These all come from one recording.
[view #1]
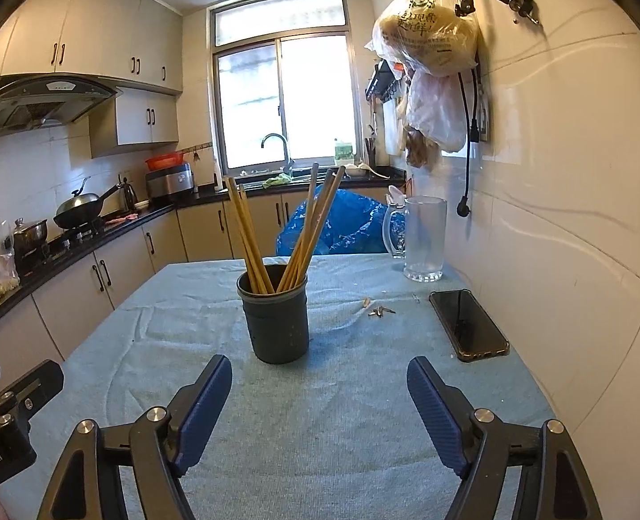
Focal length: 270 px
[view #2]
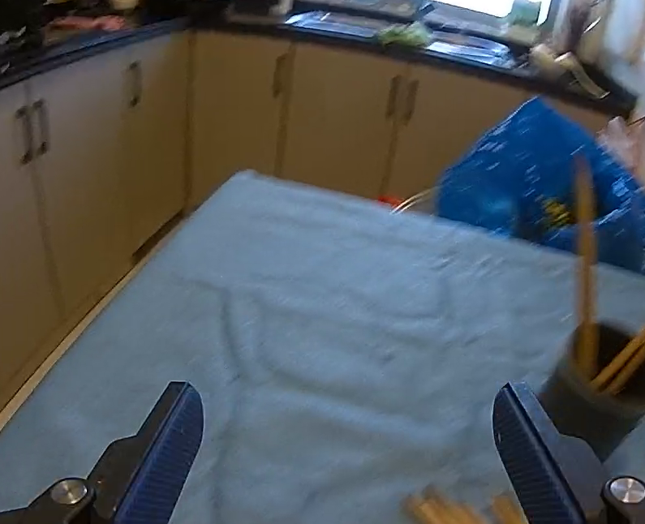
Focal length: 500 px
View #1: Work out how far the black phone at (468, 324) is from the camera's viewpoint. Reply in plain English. Approximately 0.339 meters.
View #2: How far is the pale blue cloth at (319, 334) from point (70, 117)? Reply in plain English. About 0.979 meters, straight-line.
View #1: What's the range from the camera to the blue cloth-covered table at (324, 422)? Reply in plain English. Approximately 0.229 meters.
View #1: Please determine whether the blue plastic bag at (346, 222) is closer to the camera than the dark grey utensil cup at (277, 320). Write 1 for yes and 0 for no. 0
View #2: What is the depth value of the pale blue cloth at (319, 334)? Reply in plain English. About 0.417 meters.
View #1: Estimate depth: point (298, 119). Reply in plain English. Around 1.932 meters.
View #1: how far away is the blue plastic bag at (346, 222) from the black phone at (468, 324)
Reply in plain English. Straight line: 0.609 meters.
